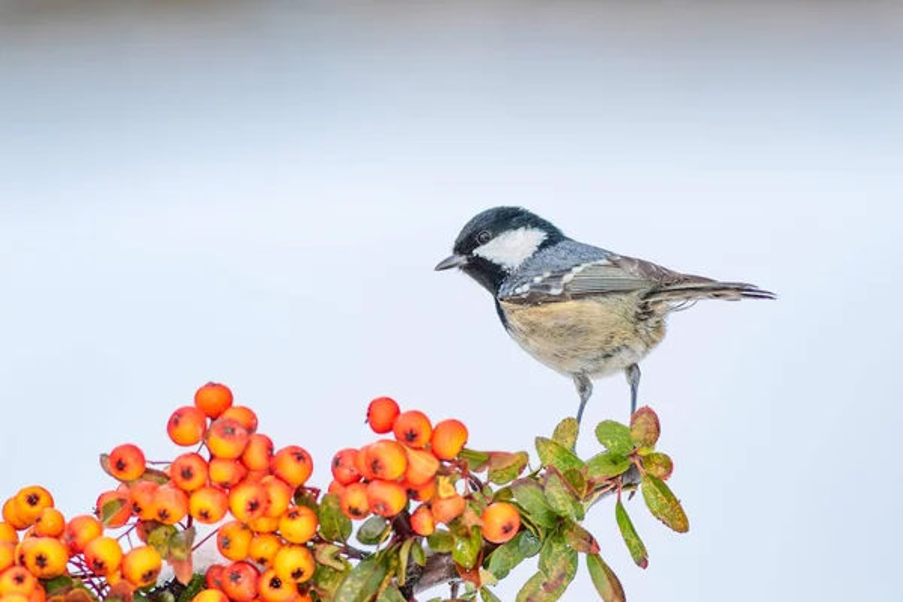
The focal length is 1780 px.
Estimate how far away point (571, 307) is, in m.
0.540
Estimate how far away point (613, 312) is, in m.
0.530
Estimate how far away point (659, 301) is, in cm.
52.6
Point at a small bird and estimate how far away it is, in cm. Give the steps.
Position in the image: (577, 297)
Edge pixels: (453, 252), (772, 297)
Span in the image = sqrt((772 - 453)^2 + (297 - 252)^2) = 322 px
True span: about 9.8 cm
Depth = focal length * true span / span in the image = 1780 * 9.8 / 322 = 54.2 cm
